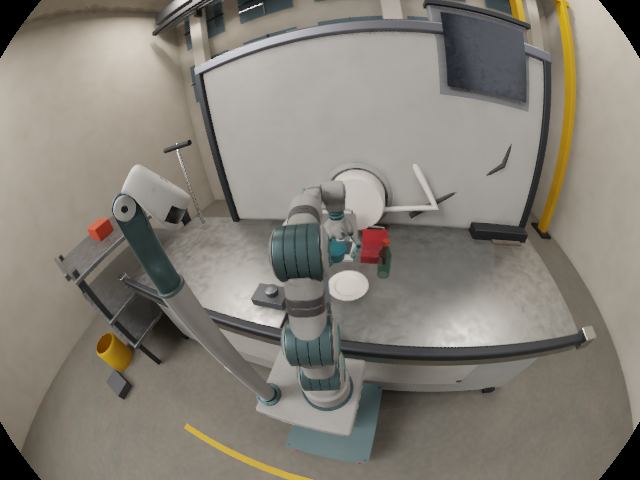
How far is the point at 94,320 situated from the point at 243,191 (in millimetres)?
3195

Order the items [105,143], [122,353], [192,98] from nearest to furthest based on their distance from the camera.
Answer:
1. [122,353]
2. [105,143]
3. [192,98]

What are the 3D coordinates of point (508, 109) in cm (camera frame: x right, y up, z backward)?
(107.2, 74.2, -77.6)

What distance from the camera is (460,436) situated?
0.849 m

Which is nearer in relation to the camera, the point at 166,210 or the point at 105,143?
the point at 166,210

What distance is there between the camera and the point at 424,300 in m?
0.931

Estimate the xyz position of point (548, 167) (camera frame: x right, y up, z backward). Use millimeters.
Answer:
(3908, 1240, -2186)

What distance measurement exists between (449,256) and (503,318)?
49.4cm

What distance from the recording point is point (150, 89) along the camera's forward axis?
2.464 meters

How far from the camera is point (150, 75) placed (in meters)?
2.341

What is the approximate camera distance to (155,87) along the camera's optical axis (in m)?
2.547

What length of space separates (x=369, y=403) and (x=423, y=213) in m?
1.222

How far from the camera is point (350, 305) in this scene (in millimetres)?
978

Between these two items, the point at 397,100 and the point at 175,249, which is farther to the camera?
the point at 175,249

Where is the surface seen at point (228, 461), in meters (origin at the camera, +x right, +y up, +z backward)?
(-0.631, -1.527, -0.881)

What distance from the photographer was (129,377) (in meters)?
1.336

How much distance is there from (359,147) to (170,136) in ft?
12.920

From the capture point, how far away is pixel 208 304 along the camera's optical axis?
1060 millimetres

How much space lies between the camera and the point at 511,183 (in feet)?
3.321

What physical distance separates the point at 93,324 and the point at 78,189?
1.942 m

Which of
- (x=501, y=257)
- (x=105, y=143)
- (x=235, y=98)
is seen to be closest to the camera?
(x=501, y=257)

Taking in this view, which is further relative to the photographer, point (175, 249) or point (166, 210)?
point (175, 249)

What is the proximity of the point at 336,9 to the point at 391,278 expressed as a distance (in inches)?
146.42
